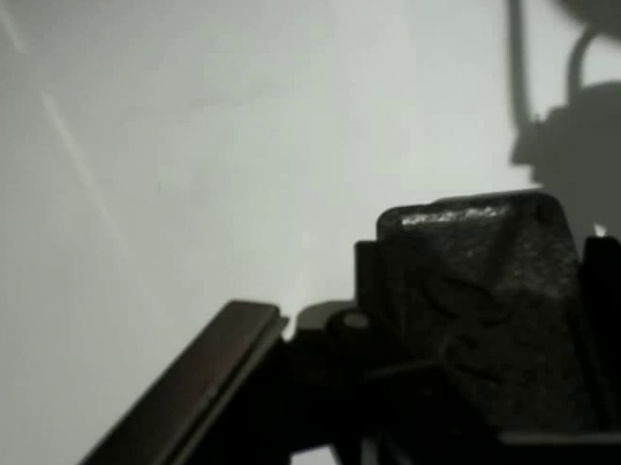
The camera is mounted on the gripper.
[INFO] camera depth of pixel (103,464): 91 mm.
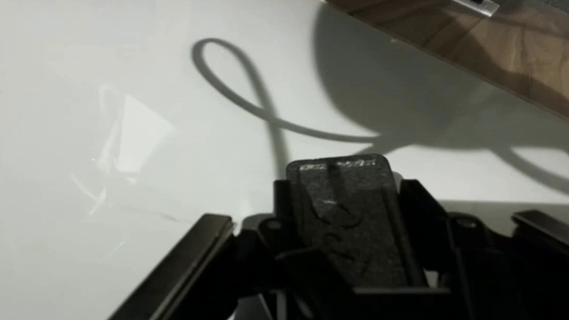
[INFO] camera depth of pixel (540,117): 449 mm.
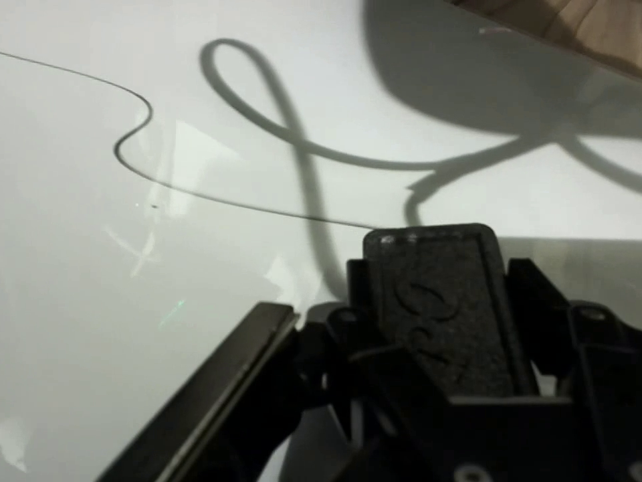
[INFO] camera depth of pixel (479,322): 150 mm.
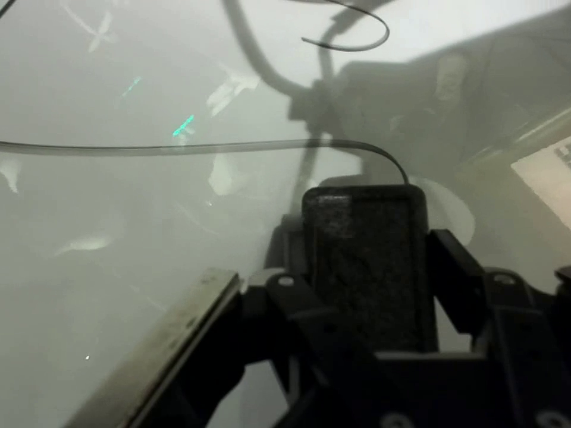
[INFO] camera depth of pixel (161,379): 86 mm.
